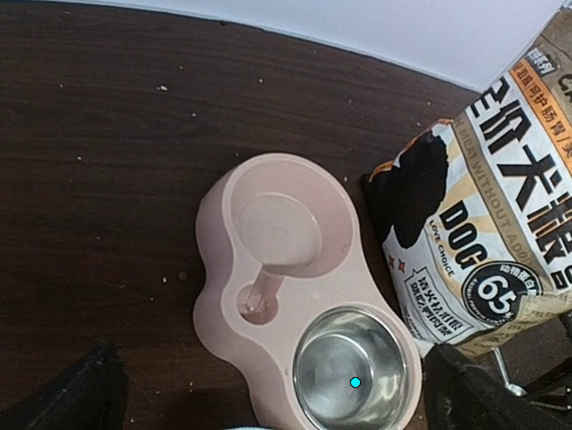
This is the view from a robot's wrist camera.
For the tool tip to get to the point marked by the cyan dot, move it 7.5cm right, 20.9cm down and 13.3cm forward.
